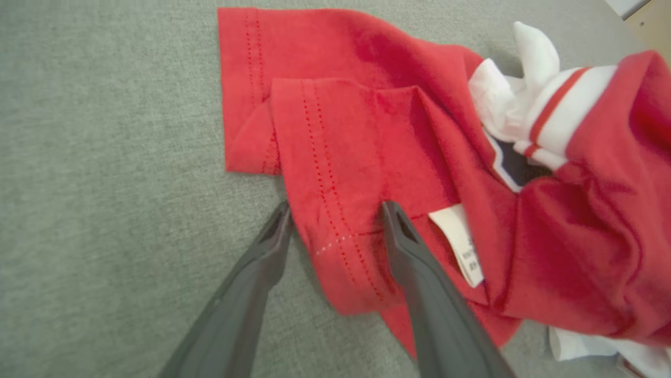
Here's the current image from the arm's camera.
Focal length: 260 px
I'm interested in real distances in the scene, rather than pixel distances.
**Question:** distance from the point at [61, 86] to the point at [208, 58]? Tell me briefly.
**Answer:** Somewhere around 2.2 inches.

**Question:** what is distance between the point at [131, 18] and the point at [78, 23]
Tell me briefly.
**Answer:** About 0.9 inches, straight-line.

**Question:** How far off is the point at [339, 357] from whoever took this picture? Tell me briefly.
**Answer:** 3.6 inches from the camera.

